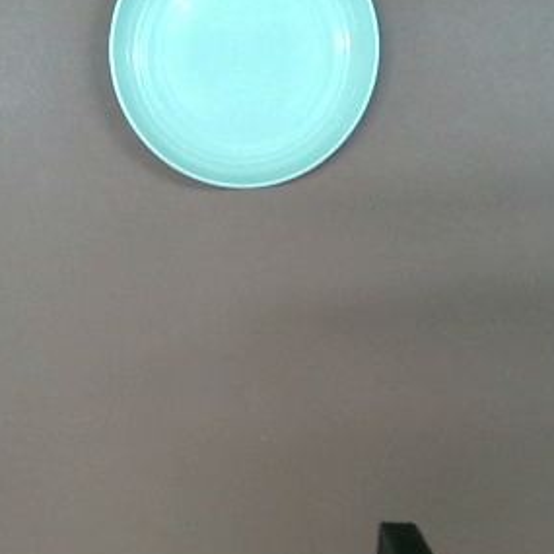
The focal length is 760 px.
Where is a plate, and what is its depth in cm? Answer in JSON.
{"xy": [243, 47], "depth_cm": 57.0}
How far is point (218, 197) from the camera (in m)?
0.596
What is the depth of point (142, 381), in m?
0.624
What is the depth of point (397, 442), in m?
0.643
